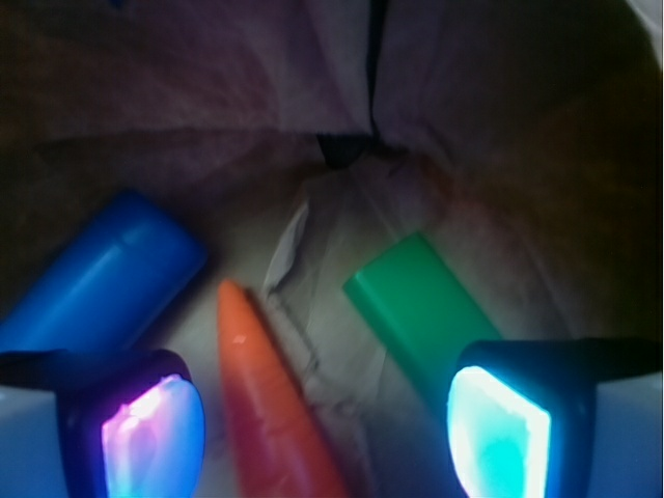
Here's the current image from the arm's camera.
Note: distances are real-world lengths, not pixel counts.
Prompt: How far is the spot at (474, 210) located from the spot at (387, 201)? No need to be exact.
Response: 1 in

Prompt: What is the depth value of the spot at (241, 216)? No need to be exact.
Response: 5 in

Prompt: Say the depth of the spot at (387, 201). No need to be exact.
Response: 5 in

Prompt: What distance is there between the spot at (29, 237) and the spot at (241, 216)? No need to be exact.
Response: 3 in

Prompt: Find the depth of the spot at (319, 344). No need to be exact.
Response: 4 in

Prompt: Need depth of the spot at (29, 237) from the camera. No need to be exact.
Response: 4 in

Prompt: The spot at (222, 284) is less than 7 in from camera, true? Write 1 for yes and 0 for no.
Response: 1

